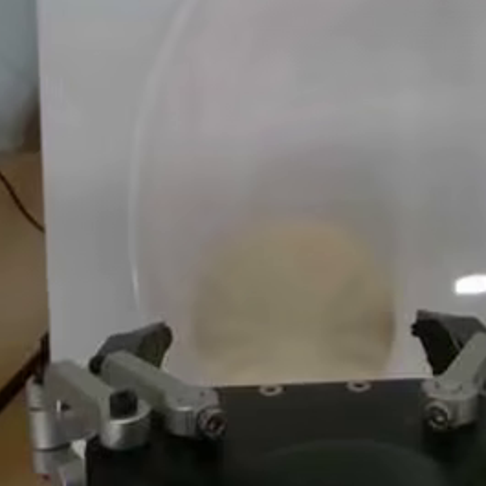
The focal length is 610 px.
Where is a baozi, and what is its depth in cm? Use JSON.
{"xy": [294, 285], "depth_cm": 24.2}
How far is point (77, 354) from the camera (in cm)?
25.2
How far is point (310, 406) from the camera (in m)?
0.154
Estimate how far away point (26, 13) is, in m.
0.779
